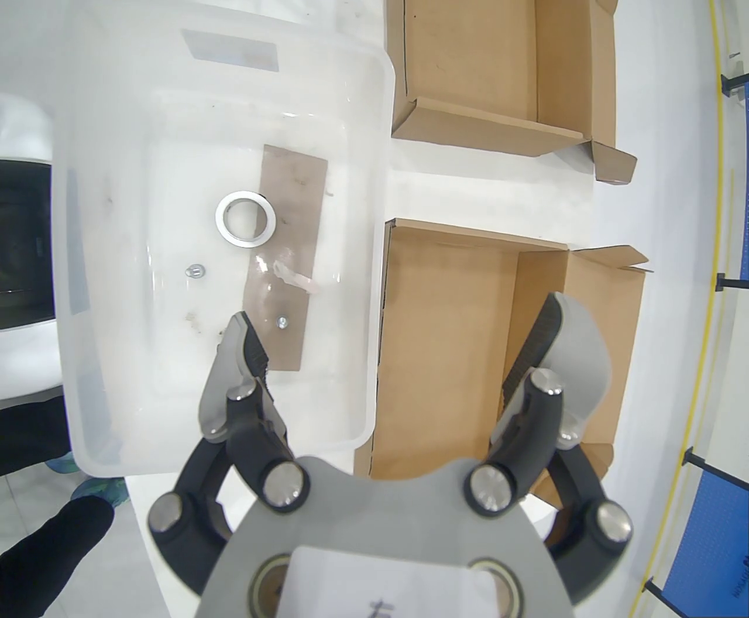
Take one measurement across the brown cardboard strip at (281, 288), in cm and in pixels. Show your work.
Real size ≈ 21.2 cm
Opposite edges: (270, 368), (300, 153)
Size in pixels = √((300 - 270)² + (368 - 153)²) = 217 px
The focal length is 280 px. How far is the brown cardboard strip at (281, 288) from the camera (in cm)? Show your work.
Distance = focal length · real size / size in pixels = 280 · 21.2 / 217 = 27.4 cm
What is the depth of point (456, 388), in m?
0.36
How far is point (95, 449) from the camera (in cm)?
16.0
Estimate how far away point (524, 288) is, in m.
0.36
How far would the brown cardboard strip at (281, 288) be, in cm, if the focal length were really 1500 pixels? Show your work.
Distance = focal length · real size / size in pixels = 1500 · 21.2 / 217 = 146.5 cm
